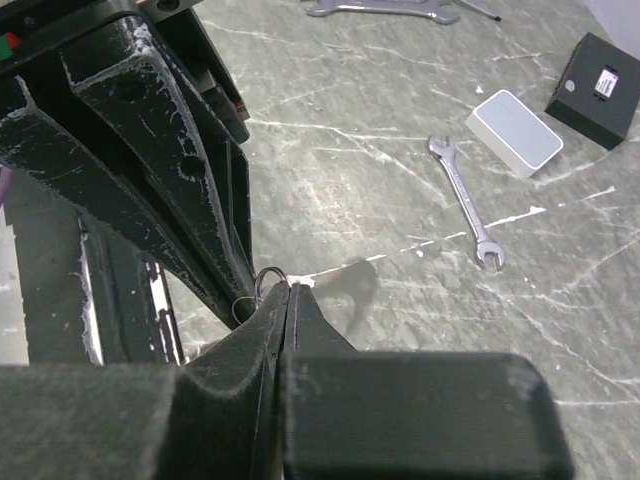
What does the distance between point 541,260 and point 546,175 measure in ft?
0.38

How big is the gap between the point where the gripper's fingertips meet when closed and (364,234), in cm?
31.7

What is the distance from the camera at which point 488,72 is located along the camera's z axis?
0.59 metres

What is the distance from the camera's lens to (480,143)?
0.54m

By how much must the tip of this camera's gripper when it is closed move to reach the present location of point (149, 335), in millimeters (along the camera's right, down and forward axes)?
(-143, 67, 233)

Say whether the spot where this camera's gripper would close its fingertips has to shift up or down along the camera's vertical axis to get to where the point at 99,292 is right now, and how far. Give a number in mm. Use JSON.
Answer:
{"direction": "down", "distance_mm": 29}

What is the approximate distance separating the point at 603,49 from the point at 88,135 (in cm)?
71.4

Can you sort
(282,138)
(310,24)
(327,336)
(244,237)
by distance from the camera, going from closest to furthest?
(327,336)
(244,237)
(282,138)
(310,24)

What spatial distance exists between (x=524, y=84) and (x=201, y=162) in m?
0.58

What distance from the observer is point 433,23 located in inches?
23.82

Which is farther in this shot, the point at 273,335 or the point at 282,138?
the point at 282,138

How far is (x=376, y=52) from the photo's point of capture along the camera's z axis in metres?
0.56

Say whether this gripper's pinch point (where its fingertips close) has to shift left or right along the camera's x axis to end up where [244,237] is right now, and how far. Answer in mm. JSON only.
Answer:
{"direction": "left", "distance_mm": 25}

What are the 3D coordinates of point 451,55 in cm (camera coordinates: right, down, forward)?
(17.7, -24.9, 58.7)

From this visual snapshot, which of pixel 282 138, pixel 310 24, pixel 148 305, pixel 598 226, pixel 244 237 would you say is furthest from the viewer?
pixel 310 24

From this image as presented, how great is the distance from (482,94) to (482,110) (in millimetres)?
52

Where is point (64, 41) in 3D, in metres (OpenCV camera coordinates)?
(-0.062, -0.048, 0.102)

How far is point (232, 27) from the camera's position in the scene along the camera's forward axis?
0.54 m

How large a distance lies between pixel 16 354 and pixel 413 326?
355mm

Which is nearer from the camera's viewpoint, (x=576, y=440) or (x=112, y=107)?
(x=112, y=107)

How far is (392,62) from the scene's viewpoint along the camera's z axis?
0.56 meters

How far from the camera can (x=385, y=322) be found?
42.7 centimetres

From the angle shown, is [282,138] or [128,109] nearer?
[128,109]

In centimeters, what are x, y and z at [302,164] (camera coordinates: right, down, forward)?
(-2.0, -8.3, 47.9)

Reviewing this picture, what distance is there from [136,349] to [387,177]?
31.2 cm

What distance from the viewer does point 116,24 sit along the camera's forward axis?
103 mm

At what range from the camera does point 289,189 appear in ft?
1.52
